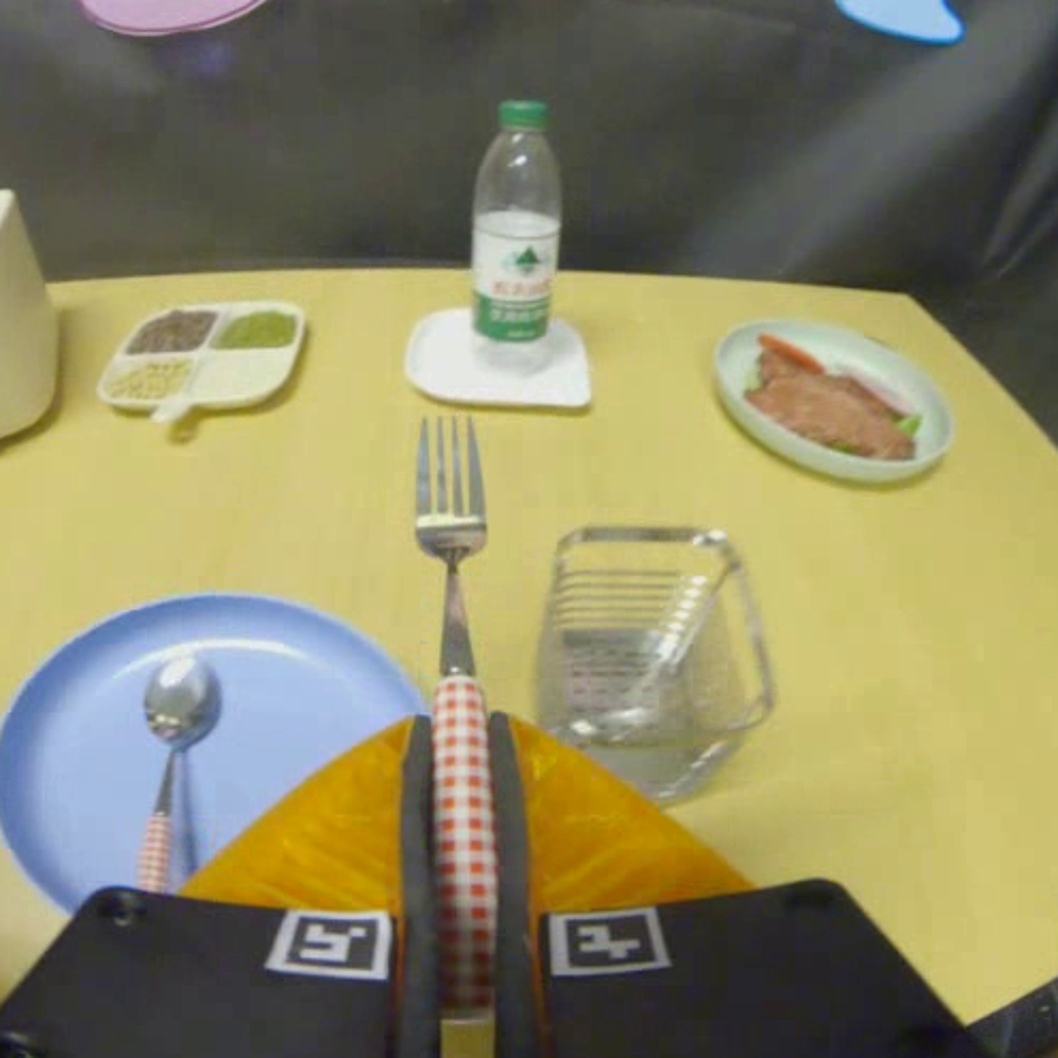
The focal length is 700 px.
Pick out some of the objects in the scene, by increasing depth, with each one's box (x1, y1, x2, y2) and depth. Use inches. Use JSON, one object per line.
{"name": "spoon", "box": [137, 655, 220, 894], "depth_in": 11.5}
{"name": "sliced meat", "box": [747, 356, 913, 461], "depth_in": 17.6}
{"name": "plastic water bottle", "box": [471, 100, 561, 371], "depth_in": 18.0}
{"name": "white round bowl", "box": [712, 320, 953, 484], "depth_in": 20.4}
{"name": "white coaster", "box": [405, 307, 591, 410], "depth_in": 21.3}

